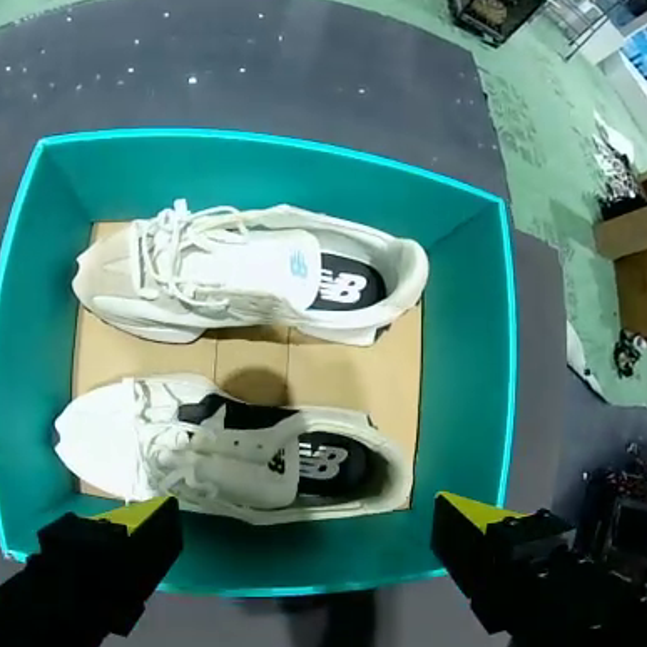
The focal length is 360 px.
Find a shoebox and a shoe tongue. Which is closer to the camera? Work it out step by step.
Shoebox: at (445, 356), depth ~ 32.3 cm
Shoe tongue: at (275, 263), depth ~ 24.7 cm
Comparison: 24.7 < 32.3
Closer: shoe tongue
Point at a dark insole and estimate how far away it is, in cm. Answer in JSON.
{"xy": [350, 288], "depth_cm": 29.1}
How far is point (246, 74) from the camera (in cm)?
36.0
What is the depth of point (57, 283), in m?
0.24
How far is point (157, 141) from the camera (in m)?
0.19
